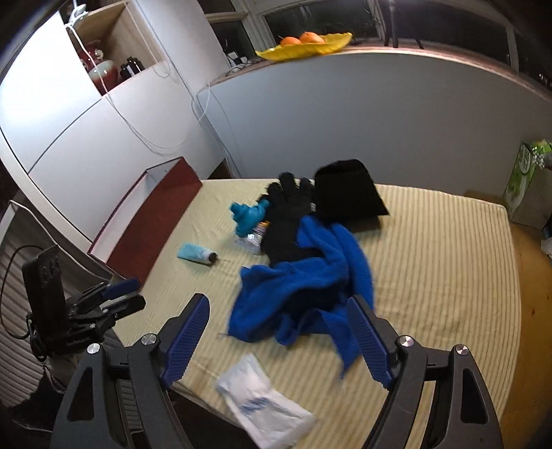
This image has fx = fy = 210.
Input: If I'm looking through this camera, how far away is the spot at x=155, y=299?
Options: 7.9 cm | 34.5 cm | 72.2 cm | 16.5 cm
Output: 34.5 cm
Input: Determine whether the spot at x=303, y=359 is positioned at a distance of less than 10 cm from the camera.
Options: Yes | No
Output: No
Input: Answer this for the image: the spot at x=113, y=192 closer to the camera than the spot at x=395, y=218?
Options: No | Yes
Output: No
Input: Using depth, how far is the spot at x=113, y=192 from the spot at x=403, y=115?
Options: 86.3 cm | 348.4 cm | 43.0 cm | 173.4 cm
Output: 86.3 cm
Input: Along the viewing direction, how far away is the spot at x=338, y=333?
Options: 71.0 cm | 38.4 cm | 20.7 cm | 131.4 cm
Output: 20.7 cm
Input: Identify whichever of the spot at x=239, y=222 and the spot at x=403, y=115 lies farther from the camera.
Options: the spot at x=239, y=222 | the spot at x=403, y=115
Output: the spot at x=403, y=115
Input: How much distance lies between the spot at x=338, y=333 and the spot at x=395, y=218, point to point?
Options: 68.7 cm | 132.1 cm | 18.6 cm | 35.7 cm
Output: 18.6 cm
